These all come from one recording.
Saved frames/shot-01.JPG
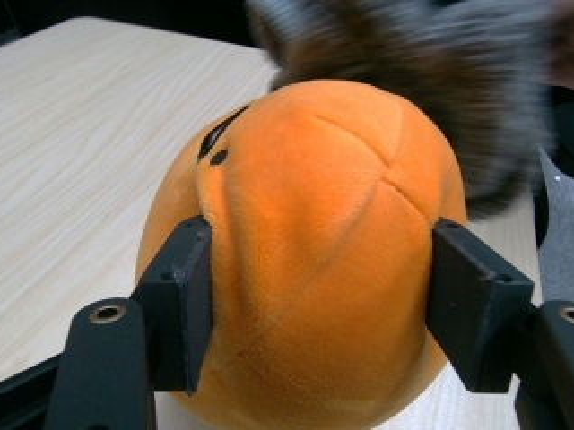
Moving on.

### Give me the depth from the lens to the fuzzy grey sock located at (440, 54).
0.134 m, roughly.

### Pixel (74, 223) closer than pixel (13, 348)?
No.

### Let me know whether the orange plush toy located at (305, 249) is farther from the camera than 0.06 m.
Yes.

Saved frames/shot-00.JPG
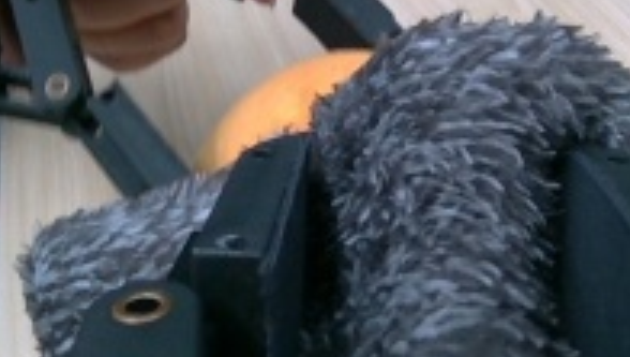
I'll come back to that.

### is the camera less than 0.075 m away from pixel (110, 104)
No.

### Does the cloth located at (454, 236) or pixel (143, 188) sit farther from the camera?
Looks like pixel (143, 188).

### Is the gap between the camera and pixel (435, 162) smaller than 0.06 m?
No.

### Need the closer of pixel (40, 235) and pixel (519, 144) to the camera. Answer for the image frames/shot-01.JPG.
It looks like pixel (519, 144) is nearer.

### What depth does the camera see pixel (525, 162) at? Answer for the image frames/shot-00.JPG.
It's 0.086 m away.

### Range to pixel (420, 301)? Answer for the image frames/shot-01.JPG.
Roughly 0.090 m from the viewpoint.

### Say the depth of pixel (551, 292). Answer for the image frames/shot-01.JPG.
That's 1.088 m.

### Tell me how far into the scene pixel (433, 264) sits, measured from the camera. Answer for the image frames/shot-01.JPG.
Roughly 0.089 m.

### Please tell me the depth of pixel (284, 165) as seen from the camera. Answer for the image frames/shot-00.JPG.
That's 0.088 m.

